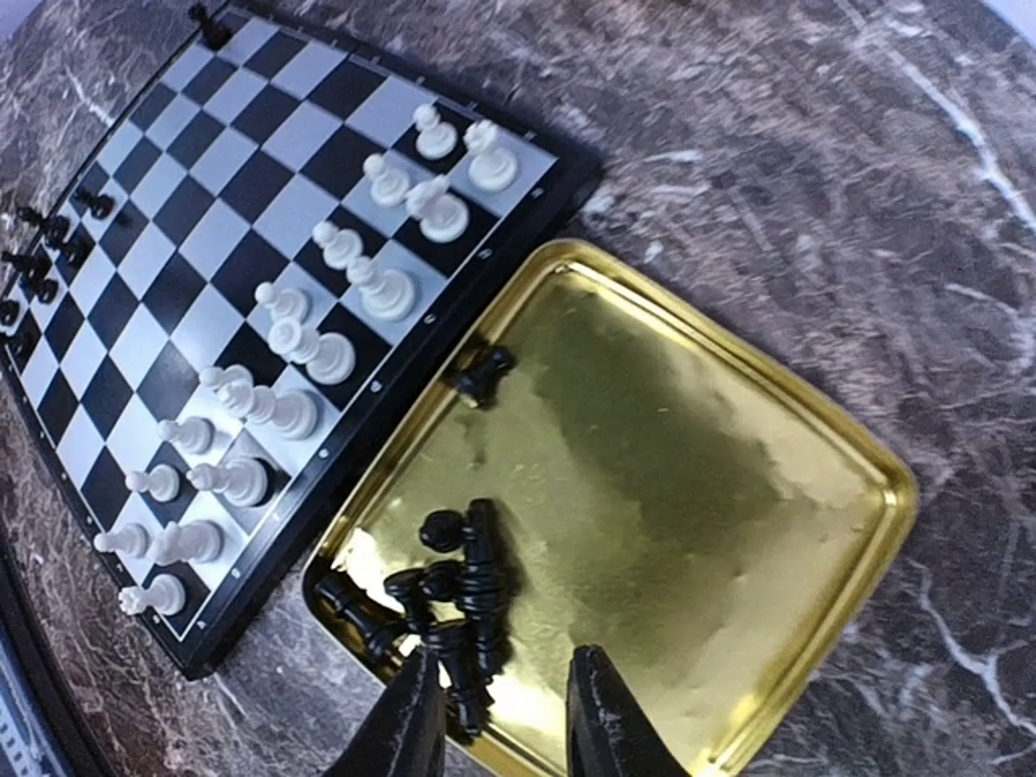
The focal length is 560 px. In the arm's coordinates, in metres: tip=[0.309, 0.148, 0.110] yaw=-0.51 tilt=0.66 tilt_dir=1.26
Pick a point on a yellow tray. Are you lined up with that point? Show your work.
Yellow tray: pixel (703, 518)
Spot straight below the gripper: (547, 588)
Gap right in the picture ≈ 0.056 m
Gap up in the picture ≈ 0.025 m
Picture right, in the arm's axes = (cos(yaw), sin(yaw)) = (cos(-0.51), sin(-0.51)) = (0.873, -0.488)
Picture up, in the arm's axes = (-sin(yaw), cos(yaw)) = (0.488, 0.873)
Move = gap right × picture right + gap up × picture up = 0.056 × (0.873, -0.488) + 0.025 × (0.488, 0.873) = (0.061, -0.006) m
New position = tip + move = (0.309, 0.148) + (0.061, -0.006) = (0.370, 0.142) m
Distance to move = √(0.061² + (-0.006)²) = 0.061 m
Lined up (within 0.02 m)? 0.061 ≥ 0.02, so no
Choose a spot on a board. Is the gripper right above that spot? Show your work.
Board: pixel (246, 141)
Spot straight below the gripper: (547, 588)
Gap right in the picture ≈ -0.140 m
Gap up in the picture ≈ 0.200 m
Picture right, in the arm's axes = (cos(yaw), sin(yaw)) = (cos(-0.51), sin(-0.51)) = (0.873, -0.488)
Picture up, in the arm's axes = (-sin(yaw), cos(yaw)) = (0.488, 0.873)
Move = gap right × picture right + gap up × picture up = -0.140 × (0.873, -0.488) + 0.200 × (0.488, 0.873) = (-0.025, 0.243) m
New position = tip + move = (0.309, 0.148) + (-0.025, 0.243) = (0.284, 0.391) m
Distance to move = √((-0.025)² + 0.243²) = 0.244 m
Lined up (within 0.02 m)? 0.244 ≥ 0.02, so no
